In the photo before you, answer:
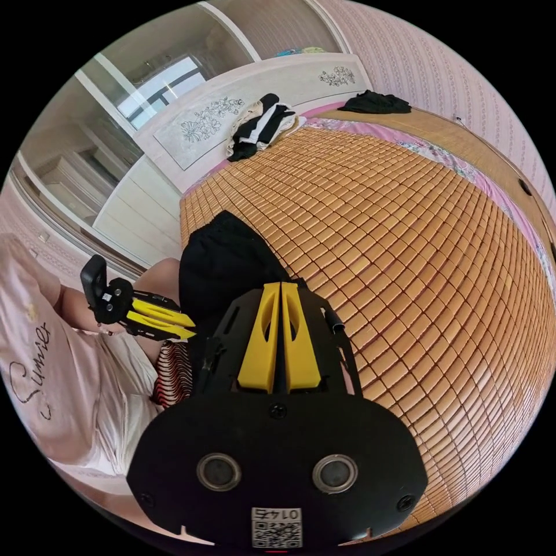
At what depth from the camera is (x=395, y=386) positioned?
17.2 cm

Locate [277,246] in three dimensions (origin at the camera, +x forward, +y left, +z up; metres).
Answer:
(0.348, 0.004, 0.082)

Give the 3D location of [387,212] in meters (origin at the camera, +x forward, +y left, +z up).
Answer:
(0.283, -0.230, 0.153)

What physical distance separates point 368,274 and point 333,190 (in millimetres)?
245

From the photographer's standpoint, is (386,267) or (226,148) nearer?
(386,267)

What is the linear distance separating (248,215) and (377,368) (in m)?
0.46

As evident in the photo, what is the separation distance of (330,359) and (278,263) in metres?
0.26

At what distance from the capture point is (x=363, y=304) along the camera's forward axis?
0.24 m

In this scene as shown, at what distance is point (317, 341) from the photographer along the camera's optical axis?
0.244 ft

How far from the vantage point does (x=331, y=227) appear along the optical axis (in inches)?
12.61

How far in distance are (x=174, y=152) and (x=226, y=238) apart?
38.73 inches

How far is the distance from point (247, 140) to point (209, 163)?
40.2 cm

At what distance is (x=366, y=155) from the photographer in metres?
0.38

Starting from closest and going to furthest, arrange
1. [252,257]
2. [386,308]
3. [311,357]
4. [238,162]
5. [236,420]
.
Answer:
[236,420] < [311,357] < [386,308] < [252,257] < [238,162]

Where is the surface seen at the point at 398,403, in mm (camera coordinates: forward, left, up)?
(158, -170, -170)

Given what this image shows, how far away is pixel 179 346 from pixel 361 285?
1.738 feet

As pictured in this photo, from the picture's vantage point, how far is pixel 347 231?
0.30 meters

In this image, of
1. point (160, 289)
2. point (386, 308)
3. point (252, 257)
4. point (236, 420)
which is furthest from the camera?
point (160, 289)

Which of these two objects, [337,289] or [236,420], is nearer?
[236,420]

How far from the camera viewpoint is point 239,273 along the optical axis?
0.32m

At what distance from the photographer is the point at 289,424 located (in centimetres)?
4.1

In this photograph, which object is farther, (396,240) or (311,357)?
(396,240)

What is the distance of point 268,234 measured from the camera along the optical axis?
0.37 metres
